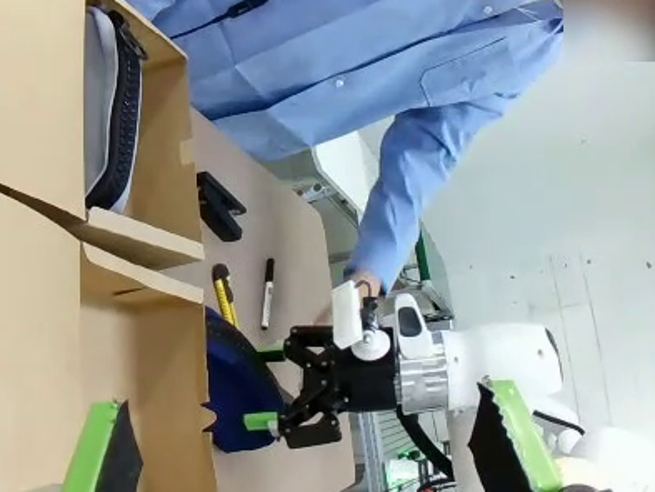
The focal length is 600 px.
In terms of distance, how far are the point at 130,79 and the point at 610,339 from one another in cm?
348.7

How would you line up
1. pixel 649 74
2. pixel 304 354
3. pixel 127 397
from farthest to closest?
pixel 649 74
pixel 304 354
pixel 127 397

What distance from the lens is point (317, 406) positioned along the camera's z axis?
62.4 centimetres

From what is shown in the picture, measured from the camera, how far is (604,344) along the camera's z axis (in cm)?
336.1

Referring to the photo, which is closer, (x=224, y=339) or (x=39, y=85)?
(x=39, y=85)

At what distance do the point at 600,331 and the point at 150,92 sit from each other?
3.381 m

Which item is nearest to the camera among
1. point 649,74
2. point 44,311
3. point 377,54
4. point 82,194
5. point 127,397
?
point 44,311

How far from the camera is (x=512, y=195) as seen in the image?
12.870 ft

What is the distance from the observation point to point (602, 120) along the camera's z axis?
3.628 metres

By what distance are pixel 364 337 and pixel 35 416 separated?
0.350 metres

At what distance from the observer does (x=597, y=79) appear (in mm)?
3320

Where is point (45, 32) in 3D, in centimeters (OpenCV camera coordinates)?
(-21.1, -16.4, 40.5)

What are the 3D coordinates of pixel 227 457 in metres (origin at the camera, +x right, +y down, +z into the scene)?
(-0.123, 0.267, 0.723)

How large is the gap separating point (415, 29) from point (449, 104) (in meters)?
0.152

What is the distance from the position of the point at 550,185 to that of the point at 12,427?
13.024 feet

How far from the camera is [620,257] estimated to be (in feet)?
11.510

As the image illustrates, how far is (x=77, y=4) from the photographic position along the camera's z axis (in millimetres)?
456

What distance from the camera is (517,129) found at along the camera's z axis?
376.7cm

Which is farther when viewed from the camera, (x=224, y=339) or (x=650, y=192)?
(x=650, y=192)

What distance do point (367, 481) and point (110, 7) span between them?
1.853 metres

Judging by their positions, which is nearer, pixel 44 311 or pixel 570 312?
pixel 44 311

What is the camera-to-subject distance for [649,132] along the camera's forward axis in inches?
144.92

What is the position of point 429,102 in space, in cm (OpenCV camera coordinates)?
(16.4, -22.7, 93.8)
